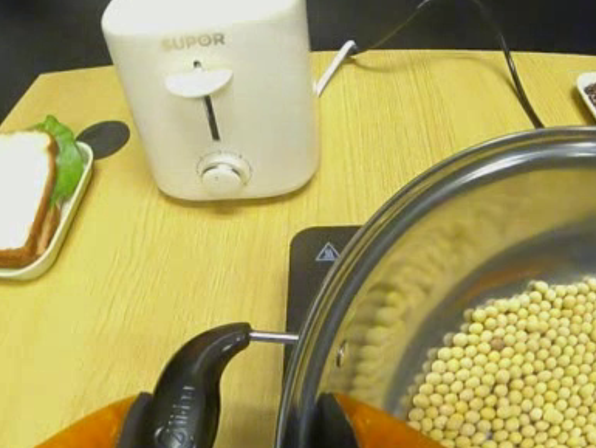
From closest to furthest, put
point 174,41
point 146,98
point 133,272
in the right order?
point 174,41 → point 146,98 → point 133,272

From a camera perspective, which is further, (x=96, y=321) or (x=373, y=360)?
(x=96, y=321)

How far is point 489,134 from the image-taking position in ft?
1.263

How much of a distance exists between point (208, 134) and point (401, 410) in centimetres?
20.5

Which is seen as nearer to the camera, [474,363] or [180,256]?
[474,363]

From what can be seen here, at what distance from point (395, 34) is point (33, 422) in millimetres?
545

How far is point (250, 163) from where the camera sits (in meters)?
0.313

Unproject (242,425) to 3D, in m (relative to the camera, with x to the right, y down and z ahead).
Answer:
(-0.026, 0.116, 0.230)

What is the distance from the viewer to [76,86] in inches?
18.75

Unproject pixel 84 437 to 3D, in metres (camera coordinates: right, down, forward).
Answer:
(-0.054, 0.065, 0.111)

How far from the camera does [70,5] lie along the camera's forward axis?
0.481m

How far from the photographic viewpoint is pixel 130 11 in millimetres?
236

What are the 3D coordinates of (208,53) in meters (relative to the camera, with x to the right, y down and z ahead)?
(-0.046, -0.102, 0.244)

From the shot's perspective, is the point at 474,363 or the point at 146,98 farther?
the point at 146,98

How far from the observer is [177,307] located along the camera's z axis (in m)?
0.285

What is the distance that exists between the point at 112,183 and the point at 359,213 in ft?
0.626

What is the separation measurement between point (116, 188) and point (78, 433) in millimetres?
277

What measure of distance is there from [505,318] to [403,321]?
5.5 centimetres

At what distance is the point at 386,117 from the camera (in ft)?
1.336

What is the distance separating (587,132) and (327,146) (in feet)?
0.732

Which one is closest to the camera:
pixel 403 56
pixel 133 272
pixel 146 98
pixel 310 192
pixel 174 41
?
pixel 174 41

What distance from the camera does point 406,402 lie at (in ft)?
0.609

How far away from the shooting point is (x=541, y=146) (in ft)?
0.617
